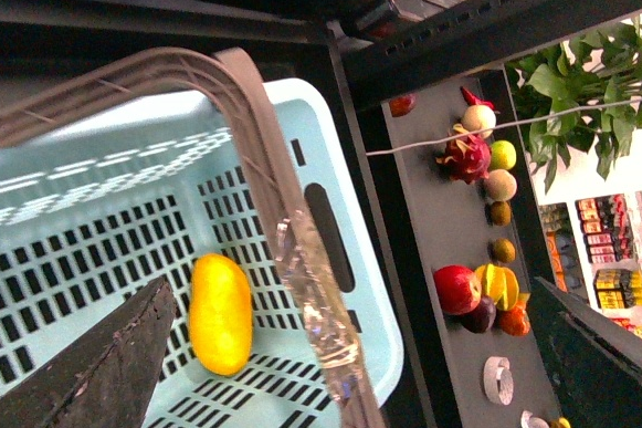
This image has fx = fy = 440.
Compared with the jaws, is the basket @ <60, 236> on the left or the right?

Left

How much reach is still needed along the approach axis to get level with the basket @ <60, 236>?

25.2 centimeters

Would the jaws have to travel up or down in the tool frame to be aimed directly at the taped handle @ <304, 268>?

Down

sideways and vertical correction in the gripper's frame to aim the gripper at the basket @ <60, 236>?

Left 23.0 centimeters, down 15.4 centimeters

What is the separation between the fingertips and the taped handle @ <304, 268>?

6.7 centimeters

